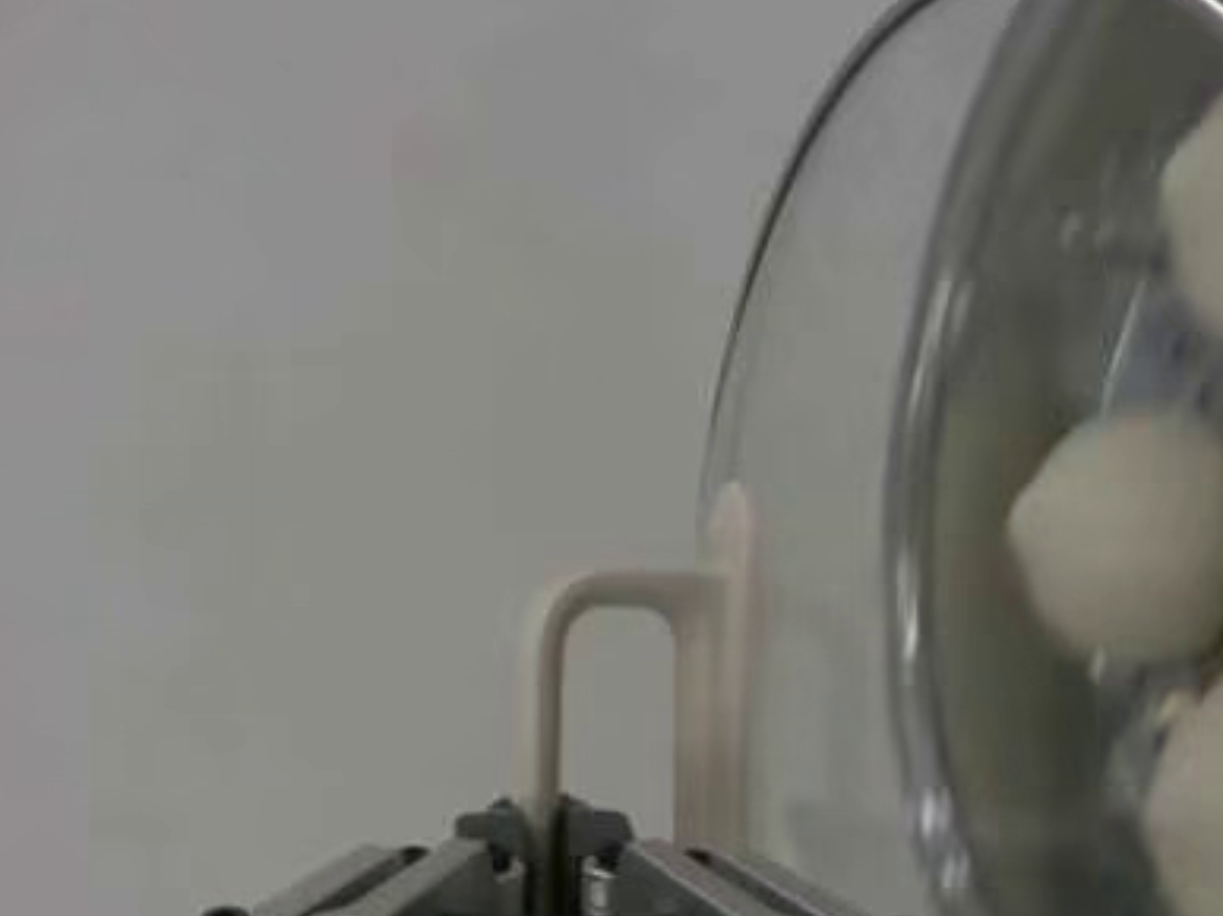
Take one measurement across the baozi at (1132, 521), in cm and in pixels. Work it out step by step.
Physical size ≈ 7.5 cm
Opposite edges: (1099, 419), (1178, 659)
Size in the image = sqrt((1178 - 1099)^2 + (659 - 419)^2) = 253 px
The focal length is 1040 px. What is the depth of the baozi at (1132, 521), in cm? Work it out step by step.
Depth = focal length * physical size / size in the image = 1040 * 7.5 / 253 = 30.8 cm
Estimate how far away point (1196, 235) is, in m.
0.261
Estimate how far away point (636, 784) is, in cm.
50.2
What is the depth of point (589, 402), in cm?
52.1
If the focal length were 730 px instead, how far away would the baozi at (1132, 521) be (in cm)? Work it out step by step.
Depth = focal length * physical size / size in the image = 730 * 7.5 / 253 = 21.6 cm
